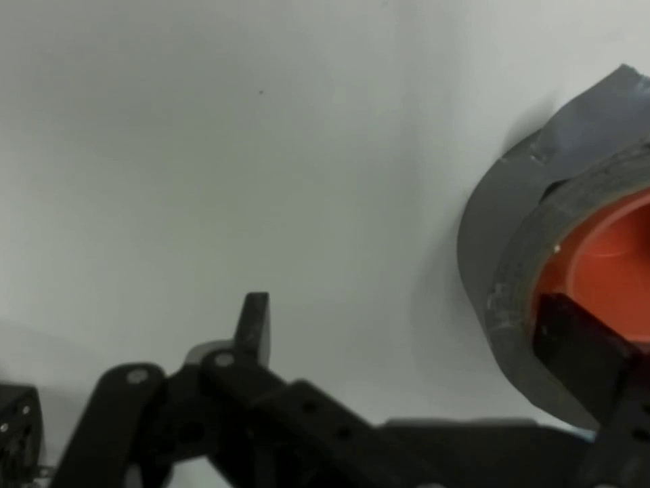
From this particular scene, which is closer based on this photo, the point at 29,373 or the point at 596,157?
the point at 596,157

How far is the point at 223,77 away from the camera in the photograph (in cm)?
18.3

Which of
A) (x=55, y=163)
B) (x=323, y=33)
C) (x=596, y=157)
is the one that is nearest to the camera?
(x=596, y=157)

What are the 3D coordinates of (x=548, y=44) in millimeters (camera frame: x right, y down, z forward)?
(77, -69, 175)

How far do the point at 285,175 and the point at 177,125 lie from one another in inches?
1.80

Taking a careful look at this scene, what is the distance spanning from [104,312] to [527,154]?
191 millimetres

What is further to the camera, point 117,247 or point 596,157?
point 117,247

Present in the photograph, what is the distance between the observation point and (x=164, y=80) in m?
0.184

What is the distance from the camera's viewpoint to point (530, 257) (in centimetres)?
15.4

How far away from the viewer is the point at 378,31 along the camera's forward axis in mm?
175

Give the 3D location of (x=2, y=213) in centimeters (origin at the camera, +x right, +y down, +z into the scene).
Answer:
(-13.9, -1.3, 20.9)

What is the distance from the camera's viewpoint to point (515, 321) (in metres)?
0.163

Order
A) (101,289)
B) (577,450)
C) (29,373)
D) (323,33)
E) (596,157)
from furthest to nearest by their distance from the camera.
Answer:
(29,373) > (101,289) > (323,33) > (596,157) > (577,450)

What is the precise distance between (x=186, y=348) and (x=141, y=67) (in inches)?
4.93

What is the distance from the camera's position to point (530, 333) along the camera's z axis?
162mm

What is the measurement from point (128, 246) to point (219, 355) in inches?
4.61

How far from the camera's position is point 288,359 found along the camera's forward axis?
0.232 meters

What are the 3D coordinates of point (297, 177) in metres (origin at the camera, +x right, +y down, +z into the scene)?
(-0.011, -0.026, 0.197)

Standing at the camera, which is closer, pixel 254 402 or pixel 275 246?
pixel 254 402

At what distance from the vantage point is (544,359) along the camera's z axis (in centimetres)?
15.7

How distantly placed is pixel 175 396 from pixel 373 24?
137mm

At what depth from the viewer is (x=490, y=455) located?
0.089m

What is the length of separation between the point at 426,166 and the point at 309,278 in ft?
0.222
